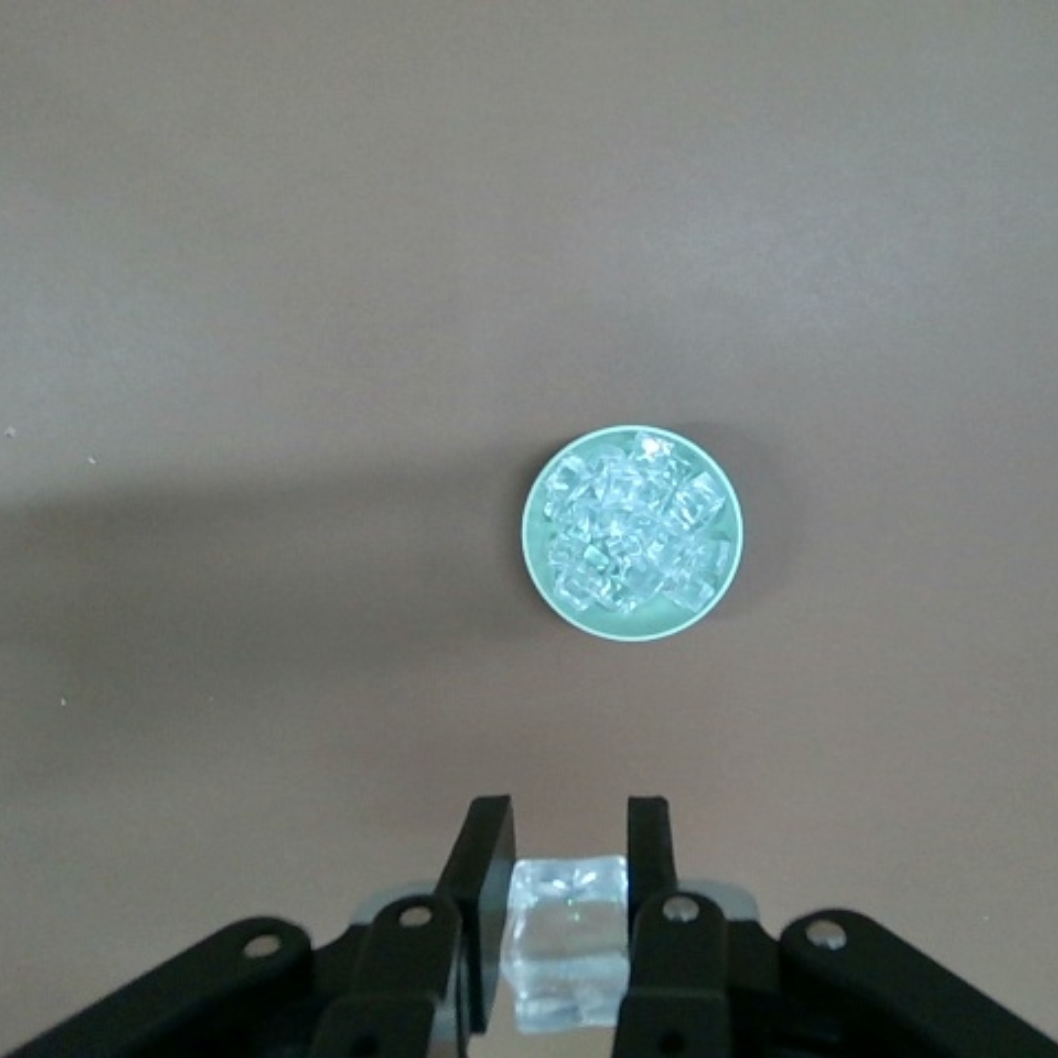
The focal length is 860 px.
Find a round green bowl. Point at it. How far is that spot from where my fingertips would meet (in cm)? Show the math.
Where the fingertips would meet: at (567, 843), depth ≈ 16.4 cm
Round green bowl: at (655, 618), depth ≈ 54.0 cm
Ahead = object depth − fingertip depth = 54.0 − 16.4 = 37.6 cm
Right of the fingertips ≈ 3.1 cm
Down from the fingertips ≈ -0.6 cm
Total distance = √(ahead² + right² + down²) = √(37.6² + 3.1² + (-0.6)²) = 37.7 cm
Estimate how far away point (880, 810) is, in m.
0.612
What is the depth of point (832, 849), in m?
0.620
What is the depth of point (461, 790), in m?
0.617
